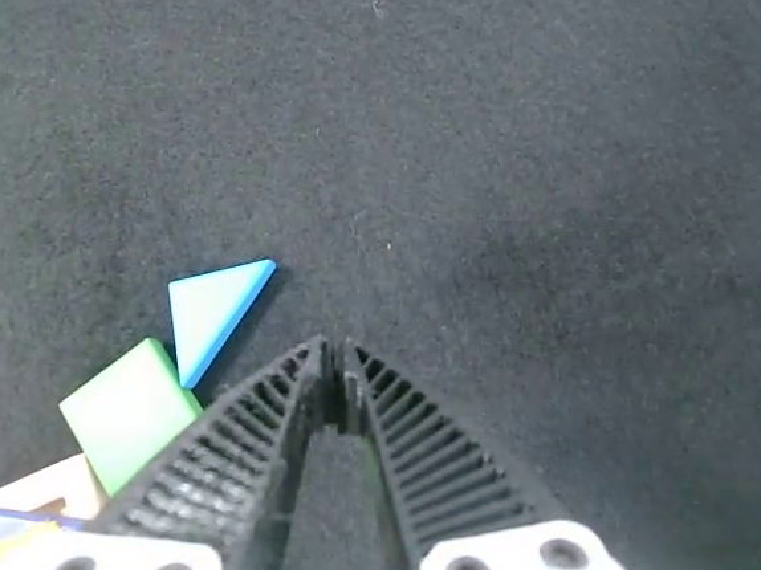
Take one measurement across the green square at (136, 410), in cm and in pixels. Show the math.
Physical size ≈ 3.5 cm
Endpoints: (82, 451), (176, 381)
Size in pixels = √((176 - 82)² + (451 - 381)²) = 117 px
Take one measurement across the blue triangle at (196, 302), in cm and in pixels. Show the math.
Physical size ≈ 2.5 cm
Endpoints: (170, 284), (233, 328)
Size in pixels = √((233 - 170)² + (328 - 284)²) = 77 px
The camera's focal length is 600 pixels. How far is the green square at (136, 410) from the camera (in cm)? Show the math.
Distance from the camera = focal length × physical size / size in pixels = 600 × 3.5 / 117 = 17.9 cm
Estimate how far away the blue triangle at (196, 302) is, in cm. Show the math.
Distance from the camera = focal length × physical size / size in pixels = 600 × 2.5 / 77 = 19.5 cm
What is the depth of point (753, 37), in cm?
19.1
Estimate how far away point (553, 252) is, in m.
0.185
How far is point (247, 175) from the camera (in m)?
0.206
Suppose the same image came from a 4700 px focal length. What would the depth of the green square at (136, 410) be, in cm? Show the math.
Distance from the camera = focal length × physical size / size in pixels = 4700 × 3.5 / 117 = 140.6 cm
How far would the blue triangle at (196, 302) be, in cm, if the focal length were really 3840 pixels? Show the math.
Distance from the camera = focal length × physical size / size in pixels = 3840 × 2.5 / 77 = 124.7 cm
